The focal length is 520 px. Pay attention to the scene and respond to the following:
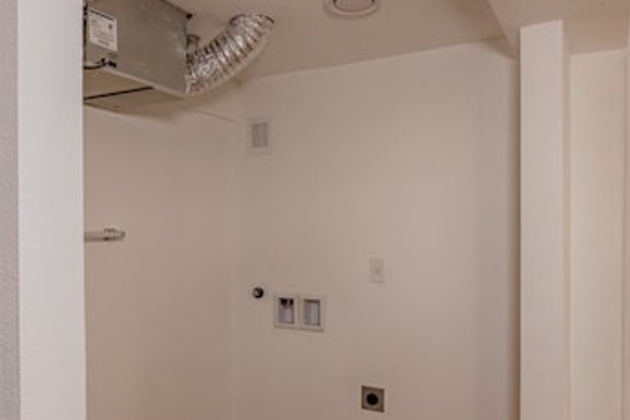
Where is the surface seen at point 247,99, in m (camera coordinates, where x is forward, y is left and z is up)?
(2.91, 0.37, 0.59)

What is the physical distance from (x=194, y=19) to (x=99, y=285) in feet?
3.77

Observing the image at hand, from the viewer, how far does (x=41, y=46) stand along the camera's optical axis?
2.88 feet

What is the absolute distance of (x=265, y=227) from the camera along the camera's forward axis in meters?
2.81

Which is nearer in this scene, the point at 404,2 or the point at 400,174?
the point at 404,2

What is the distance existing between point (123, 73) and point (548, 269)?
1.58 m

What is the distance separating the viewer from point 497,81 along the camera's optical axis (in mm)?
2293

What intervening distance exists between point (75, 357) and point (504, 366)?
1846 millimetres

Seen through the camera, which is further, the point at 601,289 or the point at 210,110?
the point at 210,110

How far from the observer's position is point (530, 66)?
72.4 inches

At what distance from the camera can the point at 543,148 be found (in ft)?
5.95

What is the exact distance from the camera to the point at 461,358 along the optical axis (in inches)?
90.4

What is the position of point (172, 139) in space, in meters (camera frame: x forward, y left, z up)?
(2.54, 0.68, 0.33)

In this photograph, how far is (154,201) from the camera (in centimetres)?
244

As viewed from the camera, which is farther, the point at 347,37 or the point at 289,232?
the point at 289,232

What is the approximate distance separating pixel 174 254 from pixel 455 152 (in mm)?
1404

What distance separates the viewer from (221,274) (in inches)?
111

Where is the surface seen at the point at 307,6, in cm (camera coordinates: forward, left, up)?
(202, 3, 75)

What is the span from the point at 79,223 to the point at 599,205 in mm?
1901

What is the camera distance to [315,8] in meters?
2.03

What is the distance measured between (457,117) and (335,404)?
1.50m
